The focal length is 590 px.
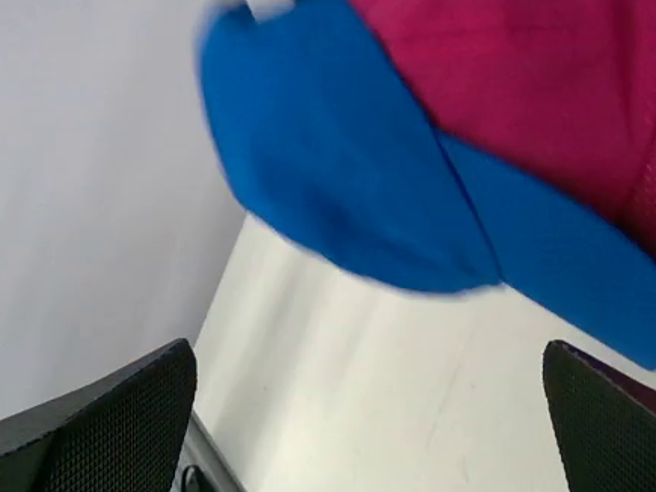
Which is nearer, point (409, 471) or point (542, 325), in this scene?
point (542, 325)

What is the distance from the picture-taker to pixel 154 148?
82.5 centimetres

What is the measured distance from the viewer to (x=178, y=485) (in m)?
0.723

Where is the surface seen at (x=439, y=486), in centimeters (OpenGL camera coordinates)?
(8.4, -18.1, -42.9)

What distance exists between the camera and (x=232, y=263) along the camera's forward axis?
86.8 centimetres

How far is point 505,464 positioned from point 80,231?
63.4cm

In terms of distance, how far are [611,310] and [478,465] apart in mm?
216

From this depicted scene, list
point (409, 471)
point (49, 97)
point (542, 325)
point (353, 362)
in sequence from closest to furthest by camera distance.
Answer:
1. point (542, 325)
2. point (409, 471)
3. point (353, 362)
4. point (49, 97)

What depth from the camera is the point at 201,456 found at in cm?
72.2

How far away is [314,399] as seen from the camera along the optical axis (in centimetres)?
59.4

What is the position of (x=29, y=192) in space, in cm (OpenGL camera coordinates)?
(-37.0, 6.6, -76.6)

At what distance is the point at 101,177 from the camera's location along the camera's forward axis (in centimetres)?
80.2

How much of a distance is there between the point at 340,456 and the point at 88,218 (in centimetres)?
48.3

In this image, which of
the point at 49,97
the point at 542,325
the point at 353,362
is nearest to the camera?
the point at 542,325

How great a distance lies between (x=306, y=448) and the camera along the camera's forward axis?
0.577m

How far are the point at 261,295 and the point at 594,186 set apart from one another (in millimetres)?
579

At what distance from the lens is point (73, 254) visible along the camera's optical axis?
2.651 feet

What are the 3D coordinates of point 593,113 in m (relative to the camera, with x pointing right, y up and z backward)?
(0.095, 0.047, -0.206)

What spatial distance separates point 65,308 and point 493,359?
2.022ft

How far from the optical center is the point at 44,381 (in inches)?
32.59

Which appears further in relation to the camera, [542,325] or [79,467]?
[542,325]

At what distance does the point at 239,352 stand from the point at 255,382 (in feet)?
0.228

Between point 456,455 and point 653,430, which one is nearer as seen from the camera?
point 653,430
